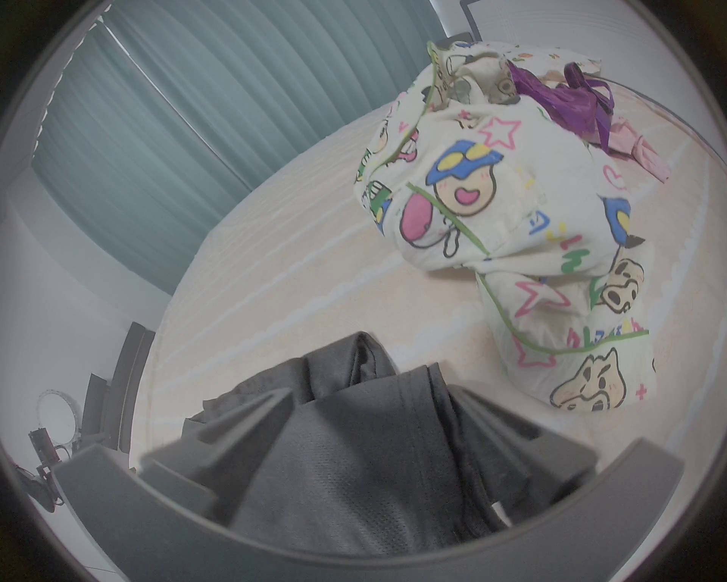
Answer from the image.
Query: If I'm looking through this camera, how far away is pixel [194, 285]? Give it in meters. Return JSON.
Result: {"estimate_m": 0.510}
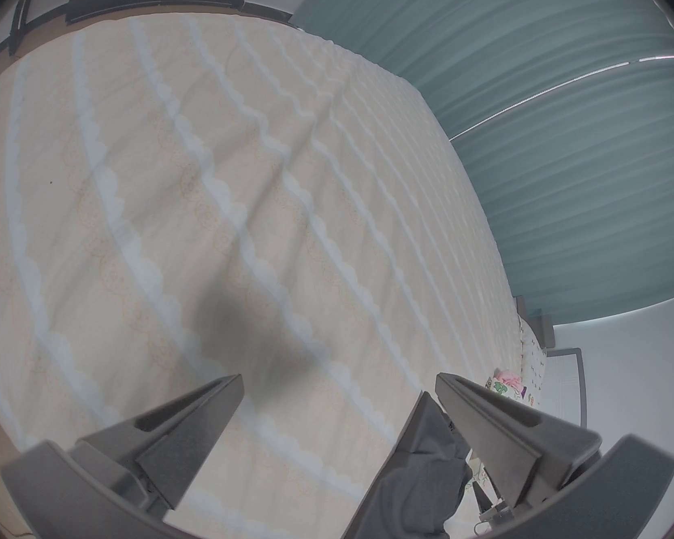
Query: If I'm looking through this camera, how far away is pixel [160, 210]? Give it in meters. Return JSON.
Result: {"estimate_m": 0.117}
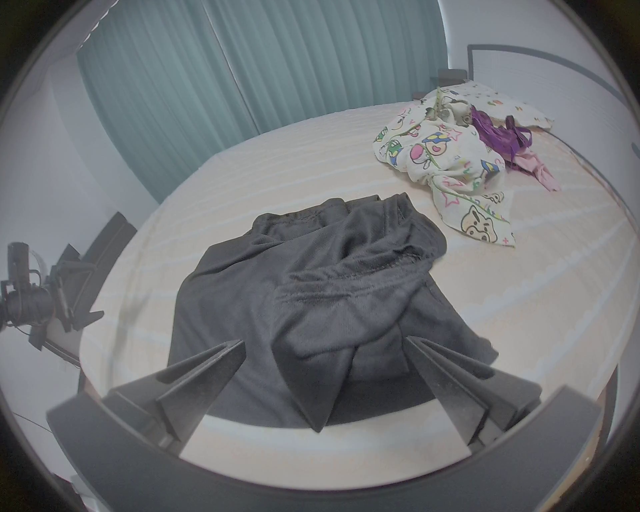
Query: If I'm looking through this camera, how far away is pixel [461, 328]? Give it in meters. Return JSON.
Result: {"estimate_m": 0.095}
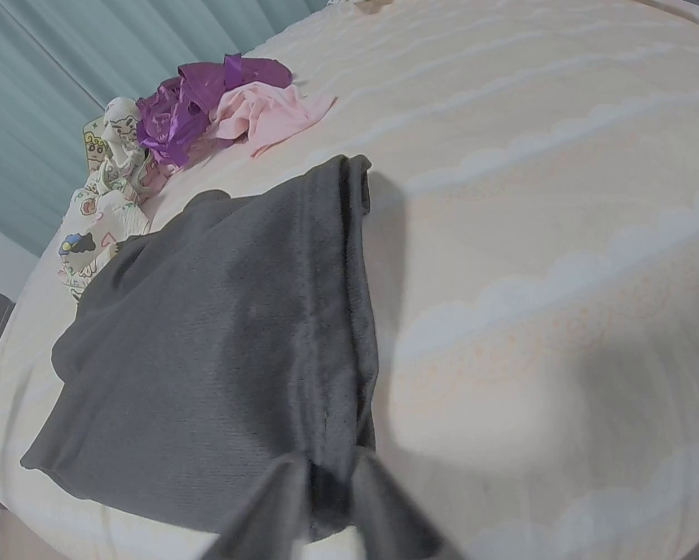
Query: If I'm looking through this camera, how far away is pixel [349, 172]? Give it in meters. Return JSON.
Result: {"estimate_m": 0.125}
